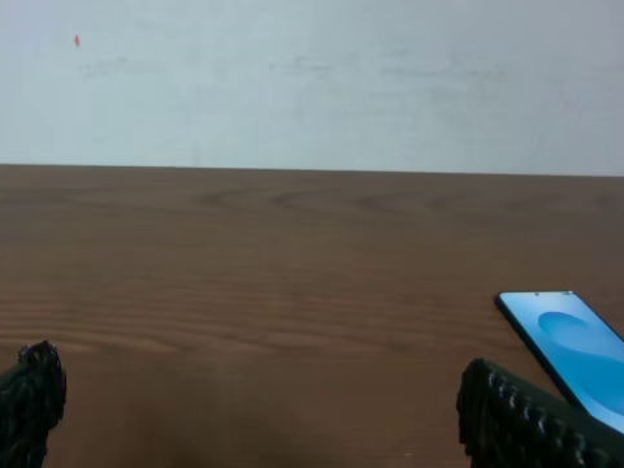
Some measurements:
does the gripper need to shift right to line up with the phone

Yes.

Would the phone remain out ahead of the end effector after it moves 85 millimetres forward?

Yes.

